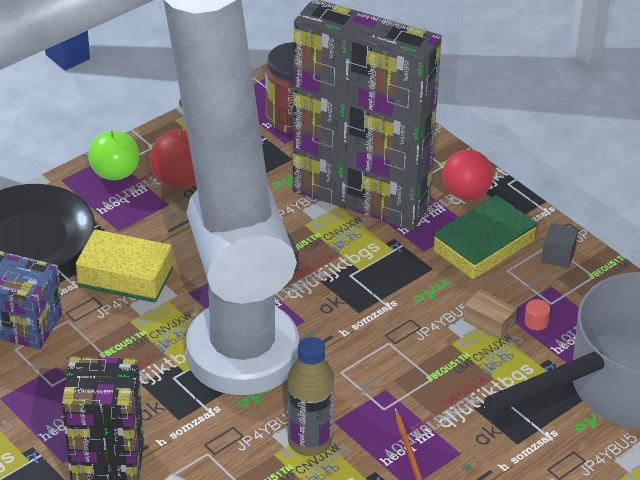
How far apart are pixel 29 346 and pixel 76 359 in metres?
0.221

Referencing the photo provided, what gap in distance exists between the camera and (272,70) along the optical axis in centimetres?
255.3

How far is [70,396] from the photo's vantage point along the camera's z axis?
205.8cm

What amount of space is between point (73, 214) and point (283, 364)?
1.297 ft

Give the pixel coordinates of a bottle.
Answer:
(310,399)

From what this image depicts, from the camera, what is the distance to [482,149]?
356.9cm

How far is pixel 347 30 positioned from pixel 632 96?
148.8 centimetres

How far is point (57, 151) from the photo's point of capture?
354.7cm

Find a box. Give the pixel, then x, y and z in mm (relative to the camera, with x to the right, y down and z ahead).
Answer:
[103, 418], at (-234, 193, 2064)

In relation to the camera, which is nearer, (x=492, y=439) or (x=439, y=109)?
(x=492, y=439)

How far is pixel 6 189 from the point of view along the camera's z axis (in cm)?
248.7

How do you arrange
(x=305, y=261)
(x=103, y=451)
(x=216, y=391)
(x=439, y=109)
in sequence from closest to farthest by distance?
(x=103, y=451) → (x=216, y=391) → (x=305, y=261) → (x=439, y=109)

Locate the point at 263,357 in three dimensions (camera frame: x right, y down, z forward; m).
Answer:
(-0.067, 0.138, 2.250)

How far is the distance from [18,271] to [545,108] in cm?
161.7

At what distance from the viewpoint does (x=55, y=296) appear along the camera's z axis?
2.310 meters

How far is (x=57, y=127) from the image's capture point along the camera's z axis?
3599 mm

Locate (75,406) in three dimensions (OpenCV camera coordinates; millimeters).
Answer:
(-263, 179, 2052)

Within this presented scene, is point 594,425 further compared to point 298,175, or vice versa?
point 298,175

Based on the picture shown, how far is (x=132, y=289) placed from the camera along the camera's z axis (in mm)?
2359
